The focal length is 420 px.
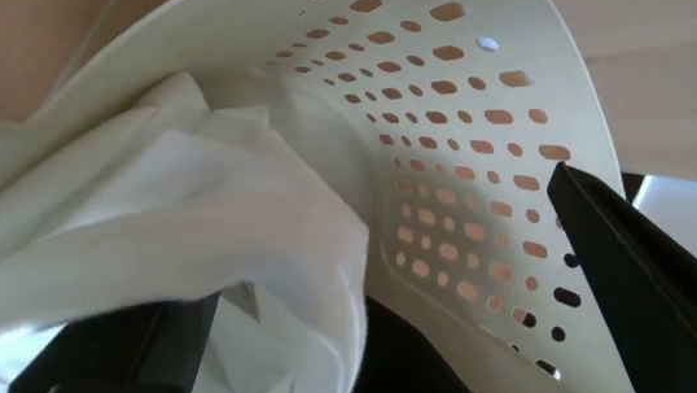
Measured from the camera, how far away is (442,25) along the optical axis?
1.024 feet

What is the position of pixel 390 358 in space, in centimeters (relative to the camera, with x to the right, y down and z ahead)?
(3.3, 12.6, 32.6)

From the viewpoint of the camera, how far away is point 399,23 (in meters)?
0.323

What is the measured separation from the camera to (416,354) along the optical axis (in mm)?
326

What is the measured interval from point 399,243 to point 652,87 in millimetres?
445

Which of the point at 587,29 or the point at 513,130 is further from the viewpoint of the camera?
the point at 587,29

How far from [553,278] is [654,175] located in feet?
1.966

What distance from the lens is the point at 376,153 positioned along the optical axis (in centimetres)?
48.5

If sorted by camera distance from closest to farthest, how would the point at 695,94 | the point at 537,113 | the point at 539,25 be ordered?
the point at 539,25
the point at 537,113
the point at 695,94

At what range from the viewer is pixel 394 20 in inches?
12.57

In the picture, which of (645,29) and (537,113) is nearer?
(537,113)

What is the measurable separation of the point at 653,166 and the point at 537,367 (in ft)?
1.967

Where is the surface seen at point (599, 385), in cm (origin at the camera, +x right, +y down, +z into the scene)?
(19.5, 14.7, 31.5)

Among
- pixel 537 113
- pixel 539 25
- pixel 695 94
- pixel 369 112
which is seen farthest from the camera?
pixel 695 94

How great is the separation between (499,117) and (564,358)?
0.210 meters

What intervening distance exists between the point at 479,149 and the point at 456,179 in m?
0.047

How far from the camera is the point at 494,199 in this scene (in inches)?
15.89

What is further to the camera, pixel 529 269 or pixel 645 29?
pixel 645 29

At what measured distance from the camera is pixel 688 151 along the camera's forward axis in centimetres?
66.5

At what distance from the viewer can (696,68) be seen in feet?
1.677

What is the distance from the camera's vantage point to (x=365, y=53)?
1.201 feet

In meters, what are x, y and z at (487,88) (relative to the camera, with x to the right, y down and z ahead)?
(0.118, -0.091, 0.349)

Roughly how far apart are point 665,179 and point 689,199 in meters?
0.057
